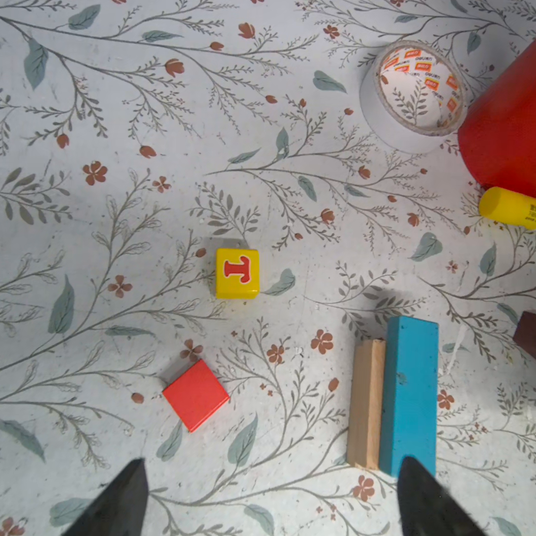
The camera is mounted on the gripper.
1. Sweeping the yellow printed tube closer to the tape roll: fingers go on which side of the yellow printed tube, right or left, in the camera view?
Right
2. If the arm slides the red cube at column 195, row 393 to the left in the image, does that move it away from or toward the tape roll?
Away from
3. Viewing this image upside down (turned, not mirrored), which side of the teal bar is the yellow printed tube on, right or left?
Left
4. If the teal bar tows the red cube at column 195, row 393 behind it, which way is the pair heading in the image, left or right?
Right
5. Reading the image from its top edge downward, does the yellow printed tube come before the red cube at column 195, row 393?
Yes
